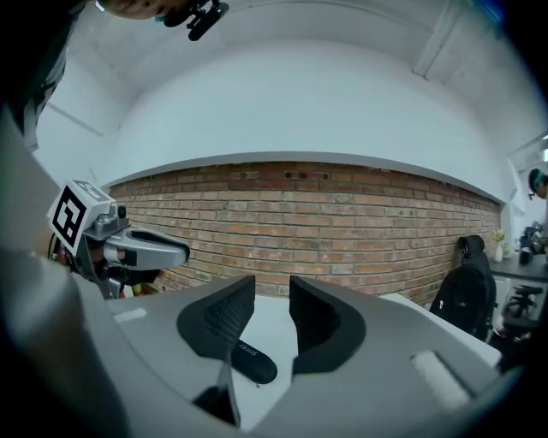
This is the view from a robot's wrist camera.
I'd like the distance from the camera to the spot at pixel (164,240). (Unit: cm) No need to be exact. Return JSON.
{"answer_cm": 16}
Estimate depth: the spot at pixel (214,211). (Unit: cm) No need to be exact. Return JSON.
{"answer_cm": 69}
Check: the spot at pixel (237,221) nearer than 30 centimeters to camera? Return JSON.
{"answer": false}
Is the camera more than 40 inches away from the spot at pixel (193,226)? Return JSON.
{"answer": false}
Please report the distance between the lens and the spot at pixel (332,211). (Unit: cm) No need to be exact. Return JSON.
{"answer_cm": 61}
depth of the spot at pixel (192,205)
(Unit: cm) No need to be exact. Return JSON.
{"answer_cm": 72}
